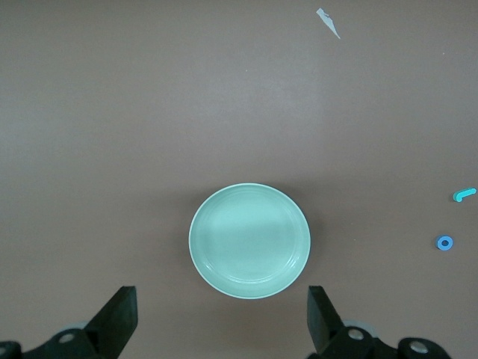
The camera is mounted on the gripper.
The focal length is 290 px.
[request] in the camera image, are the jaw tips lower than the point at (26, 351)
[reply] no
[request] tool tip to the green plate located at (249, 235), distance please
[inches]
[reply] 12.9 in
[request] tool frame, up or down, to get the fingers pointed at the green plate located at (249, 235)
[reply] down
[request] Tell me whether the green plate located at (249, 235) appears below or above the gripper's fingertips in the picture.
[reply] above
